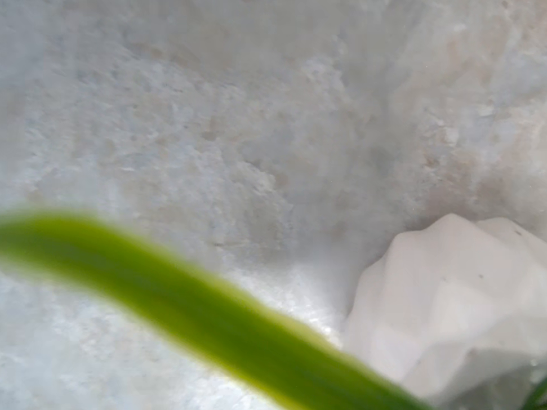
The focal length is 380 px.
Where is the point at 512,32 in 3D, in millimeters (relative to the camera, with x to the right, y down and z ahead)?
(90, -61, 126)

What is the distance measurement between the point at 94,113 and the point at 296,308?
9.7cm

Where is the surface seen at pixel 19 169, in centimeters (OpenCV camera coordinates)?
(-8.3, -1.2, 15.1)

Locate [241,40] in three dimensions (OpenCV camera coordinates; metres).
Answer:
(-0.010, -0.053, 0.136)

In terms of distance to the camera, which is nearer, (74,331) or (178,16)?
(178,16)

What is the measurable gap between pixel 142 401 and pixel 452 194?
0.473ft

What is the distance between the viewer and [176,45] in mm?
139

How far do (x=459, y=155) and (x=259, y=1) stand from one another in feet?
0.297

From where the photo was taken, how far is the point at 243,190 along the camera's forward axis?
0.146 m

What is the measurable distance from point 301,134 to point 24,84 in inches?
3.58

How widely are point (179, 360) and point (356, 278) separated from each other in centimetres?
7.4

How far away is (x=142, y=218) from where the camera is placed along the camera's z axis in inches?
5.96

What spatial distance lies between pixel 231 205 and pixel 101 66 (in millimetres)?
61

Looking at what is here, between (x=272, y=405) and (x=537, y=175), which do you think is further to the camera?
(x=272, y=405)

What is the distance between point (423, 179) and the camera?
0.139m

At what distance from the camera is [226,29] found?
0.447 ft

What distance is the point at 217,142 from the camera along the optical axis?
0.472ft

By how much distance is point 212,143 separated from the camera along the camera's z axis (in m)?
0.144

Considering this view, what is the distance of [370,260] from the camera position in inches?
5.80

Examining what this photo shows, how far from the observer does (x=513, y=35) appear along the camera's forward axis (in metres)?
0.126
